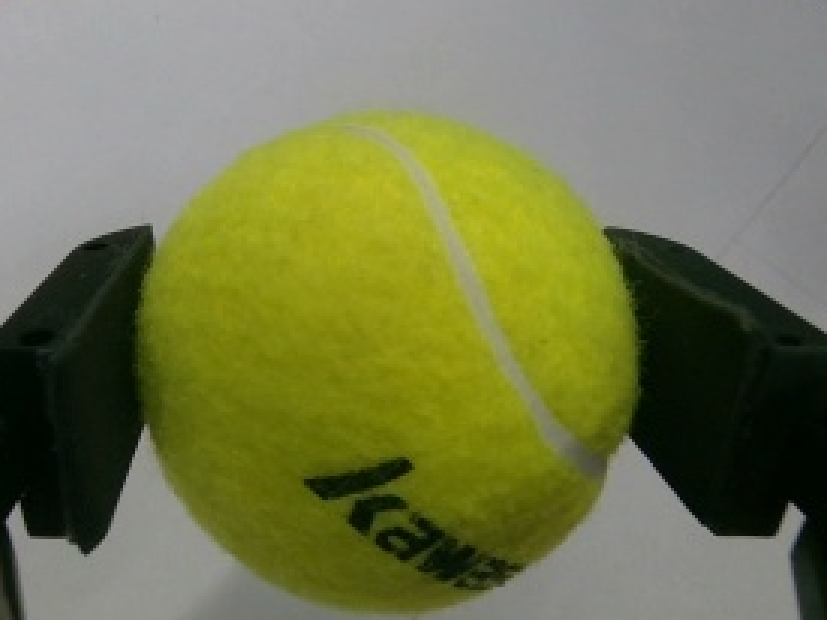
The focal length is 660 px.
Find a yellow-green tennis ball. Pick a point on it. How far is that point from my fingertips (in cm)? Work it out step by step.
Where the fingertips would meet: at (362, 299), depth ≈ 10.8 cm
Yellow-green tennis ball: at (389, 323), depth ≈ 7.2 cm
Ahead = object depth - fingertip depth = 7.2 - 10.8 = -3.6 cm
Right of the fingertips ≈ 0.1 cm
Down from the fingertips ≈ 0.4 cm
Total distance = sqrt(ahead^2 + right^2 + down^2) = sqrt((-3.6)^2 + 0.1^2 + 0.4^2) = 3.6 cm
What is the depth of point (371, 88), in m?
0.293
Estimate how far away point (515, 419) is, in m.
0.075
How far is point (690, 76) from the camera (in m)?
0.336
